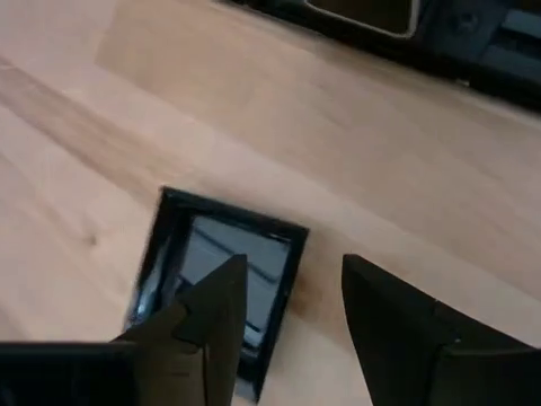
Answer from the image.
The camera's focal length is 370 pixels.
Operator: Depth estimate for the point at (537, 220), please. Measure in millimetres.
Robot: 114
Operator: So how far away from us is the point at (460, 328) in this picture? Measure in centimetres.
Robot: 6.3
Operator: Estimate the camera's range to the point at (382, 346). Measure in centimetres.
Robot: 7.8
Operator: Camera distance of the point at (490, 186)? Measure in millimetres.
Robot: 120
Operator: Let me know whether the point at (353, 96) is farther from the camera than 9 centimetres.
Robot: yes
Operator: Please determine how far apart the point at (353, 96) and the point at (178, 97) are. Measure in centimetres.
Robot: 8.0
